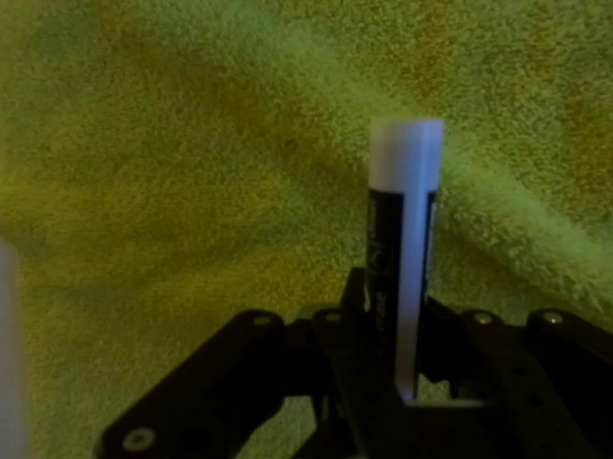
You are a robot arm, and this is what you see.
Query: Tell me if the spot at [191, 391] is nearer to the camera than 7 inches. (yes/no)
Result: Yes.
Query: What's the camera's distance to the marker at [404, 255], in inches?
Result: 4.9
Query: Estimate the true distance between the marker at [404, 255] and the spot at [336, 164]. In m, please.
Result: 0.066
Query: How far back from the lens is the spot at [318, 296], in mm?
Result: 194
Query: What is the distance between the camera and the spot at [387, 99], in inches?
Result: 7.0
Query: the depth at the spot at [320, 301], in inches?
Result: 7.6
